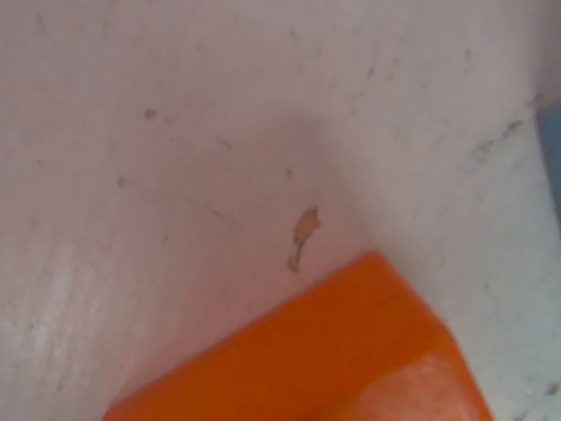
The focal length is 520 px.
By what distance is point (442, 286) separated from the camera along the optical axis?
0.311 feet

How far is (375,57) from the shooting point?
0.085 metres

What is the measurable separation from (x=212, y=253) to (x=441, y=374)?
0.041 metres

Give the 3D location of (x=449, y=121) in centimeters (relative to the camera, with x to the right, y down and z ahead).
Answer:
(2.5, -1.2, 8.8)

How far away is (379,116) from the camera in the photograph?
0.087 meters

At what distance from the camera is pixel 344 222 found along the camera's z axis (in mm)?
90

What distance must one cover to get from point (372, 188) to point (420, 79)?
1.7 cm

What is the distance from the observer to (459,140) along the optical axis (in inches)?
3.49

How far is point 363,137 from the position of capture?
0.286ft

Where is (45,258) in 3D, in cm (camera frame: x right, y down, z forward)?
(-4.1, 0.8, 8.6)

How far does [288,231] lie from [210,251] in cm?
1.4

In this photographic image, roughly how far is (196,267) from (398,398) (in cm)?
3.9

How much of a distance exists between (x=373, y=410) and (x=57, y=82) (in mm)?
65

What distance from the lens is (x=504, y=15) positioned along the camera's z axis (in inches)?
3.35

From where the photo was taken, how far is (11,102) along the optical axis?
80mm

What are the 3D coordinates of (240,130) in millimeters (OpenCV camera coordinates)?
(-7, -11, 85)

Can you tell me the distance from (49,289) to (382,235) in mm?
59

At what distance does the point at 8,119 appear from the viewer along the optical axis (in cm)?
8.0
